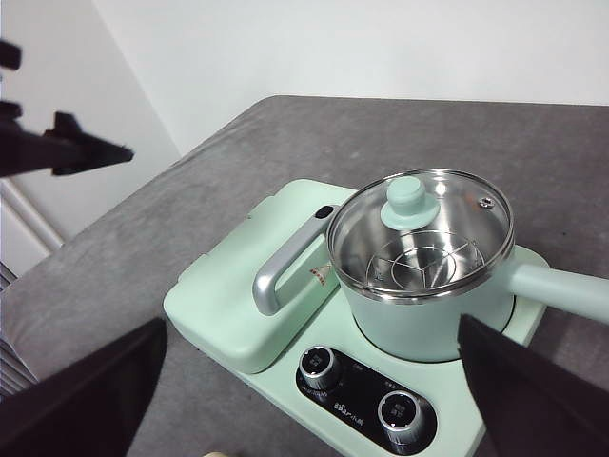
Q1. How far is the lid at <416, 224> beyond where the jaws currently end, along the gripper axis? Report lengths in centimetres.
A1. 21.9

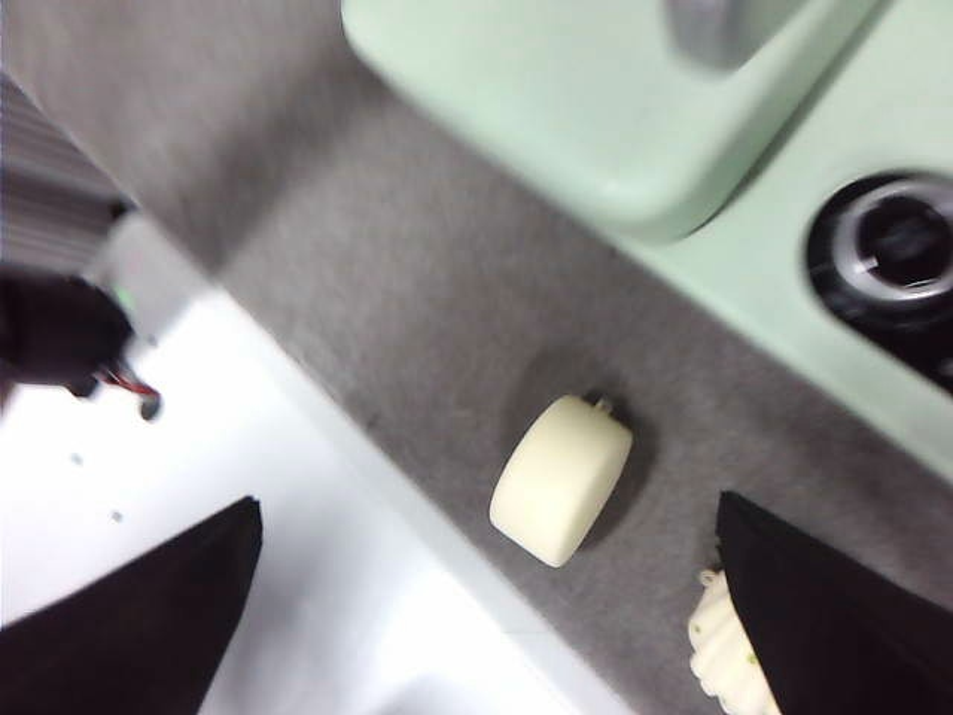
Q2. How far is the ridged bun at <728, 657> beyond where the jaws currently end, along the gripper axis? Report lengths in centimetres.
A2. 7.6

